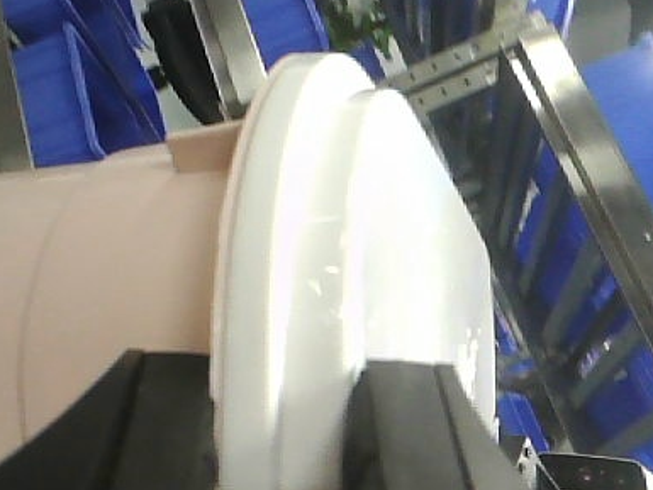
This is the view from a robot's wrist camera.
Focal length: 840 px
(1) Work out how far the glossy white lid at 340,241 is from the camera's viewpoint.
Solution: 11.8 centimetres
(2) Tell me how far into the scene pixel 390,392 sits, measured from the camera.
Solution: 10.5 centimetres
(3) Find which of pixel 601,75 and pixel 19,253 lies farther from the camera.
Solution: Pixel 601,75
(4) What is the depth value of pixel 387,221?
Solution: 15.6 centimetres
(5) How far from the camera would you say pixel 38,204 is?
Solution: 16.6 centimetres
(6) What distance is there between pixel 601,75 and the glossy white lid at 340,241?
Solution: 146.0 centimetres
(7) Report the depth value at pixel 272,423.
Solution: 10.1 centimetres
